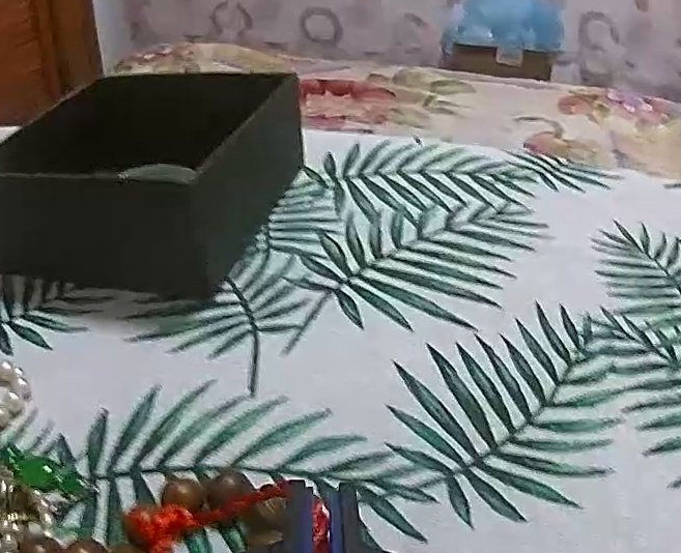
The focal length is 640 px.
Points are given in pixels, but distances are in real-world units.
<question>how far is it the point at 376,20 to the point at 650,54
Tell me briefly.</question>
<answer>Estimated: 91.7 cm.</answer>
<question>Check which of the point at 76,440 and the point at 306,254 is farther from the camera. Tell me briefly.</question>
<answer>The point at 306,254 is the farther one.</answer>
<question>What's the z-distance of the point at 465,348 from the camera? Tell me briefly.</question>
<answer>It's 23.1 cm away.</answer>
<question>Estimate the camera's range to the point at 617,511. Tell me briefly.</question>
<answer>I'd say 16.9 cm.</answer>
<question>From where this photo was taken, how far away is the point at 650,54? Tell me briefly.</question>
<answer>Its depth is about 182.6 cm.</answer>
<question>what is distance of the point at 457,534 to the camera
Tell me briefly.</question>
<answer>The camera is 16.7 cm from the point at 457,534.</answer>
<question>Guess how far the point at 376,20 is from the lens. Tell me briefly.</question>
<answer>204.9 cm, roughly.</answer>
